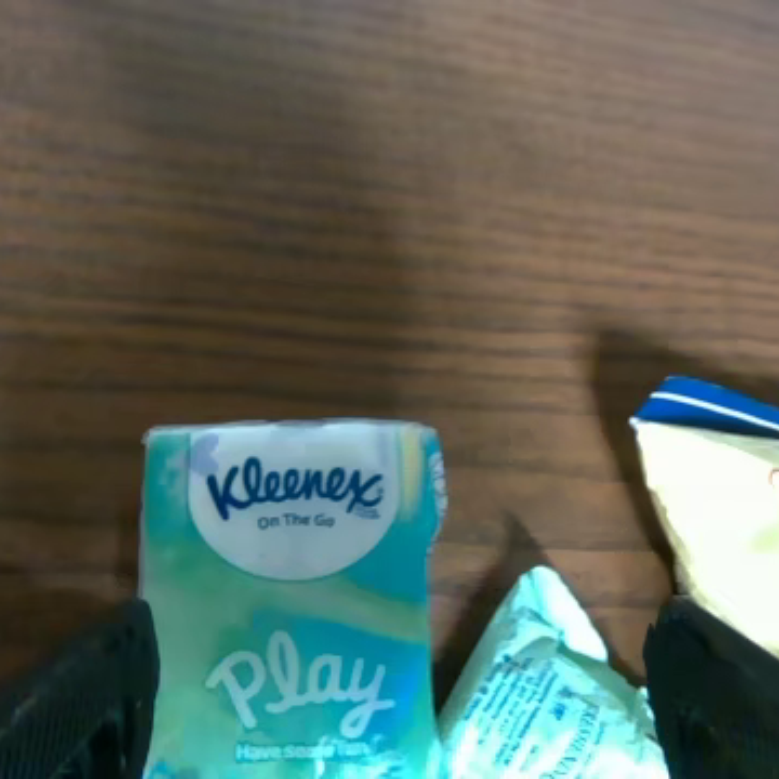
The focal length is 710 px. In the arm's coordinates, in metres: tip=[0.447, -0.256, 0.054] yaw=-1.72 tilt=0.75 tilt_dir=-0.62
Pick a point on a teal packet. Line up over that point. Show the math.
Teal packet: pixel (293, 507)
Where the gripper would land: (339, 620)
Offset right in the picture: about -0.008 m
Offset up in the picture: about 0.018 m
Picture right, in the arm's axes = (cos(yaw), sin(yaw)) = (cos(-1.72), sin(-1.72)) = (-0.149, -0.989)
Picture up, in the arm's axes = (-sin(yaw), cos(yaw)) = (0.989, -0.149)
Move = offset right * picture right + offset up * picture up = -0.008 * (-0.149, -0.989) + 0.018 * (0.989, -0.149) = (0.019, 0.005) m
Goal = tip + move = (0.447, -0.256) + (0.019, 0.005) = (0.466, -0.251) m
Length of the move = sqrt(0.019^2 + 0.005^2) = 0.01965 m
Lined up before the move (within 0.02 m)? 0.01965 < 0.02, so yes
